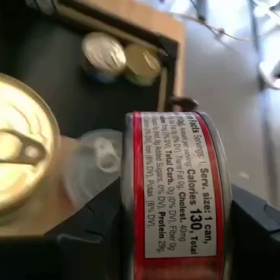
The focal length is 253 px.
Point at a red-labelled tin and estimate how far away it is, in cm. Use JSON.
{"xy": [176, 194], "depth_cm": 7.6}
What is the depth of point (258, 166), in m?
1.81
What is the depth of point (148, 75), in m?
0.54
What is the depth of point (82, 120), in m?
0.47
